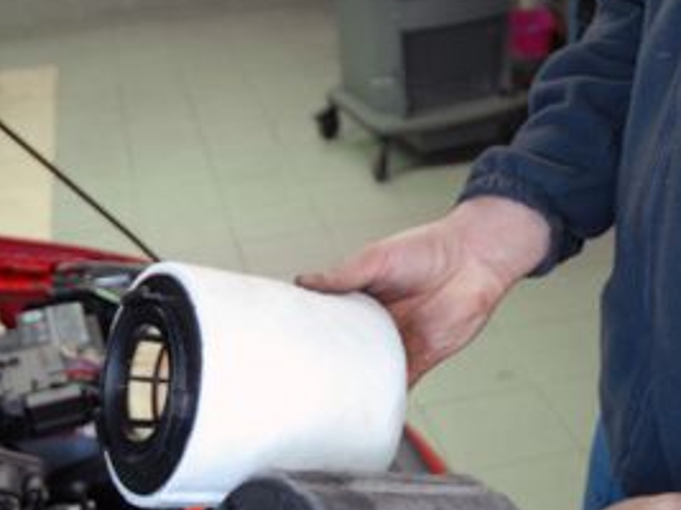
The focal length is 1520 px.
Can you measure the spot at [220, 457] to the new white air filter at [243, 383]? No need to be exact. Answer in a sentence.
The segment joining the spot at [220, 457] and the new white air filter at [243, 383] has a length of 41 millimetres.

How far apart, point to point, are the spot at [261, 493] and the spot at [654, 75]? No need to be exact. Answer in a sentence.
The real-world distance between the spot at [261, 493] and the spot at [654, 75] is approximately 333 millimetres.

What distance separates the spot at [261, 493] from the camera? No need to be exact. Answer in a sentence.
The distance from the camera to the spot at [261, 493] is 753 millimetres.

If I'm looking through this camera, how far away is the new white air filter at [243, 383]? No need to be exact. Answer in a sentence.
By my estimate, the new white air filter at [243, 383] is 803 millimetres from the camera.

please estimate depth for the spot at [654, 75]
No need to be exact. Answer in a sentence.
The distance between the lens and the spot at [654, 75] is 866 millimetres.

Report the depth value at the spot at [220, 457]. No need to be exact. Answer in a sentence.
In camera coordinates, the spot at [220, 457] has a depth of 807 millimetres.

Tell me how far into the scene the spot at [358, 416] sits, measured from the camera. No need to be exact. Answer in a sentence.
From the lens, the spot at [358, 416] is about 849 millimetres away.

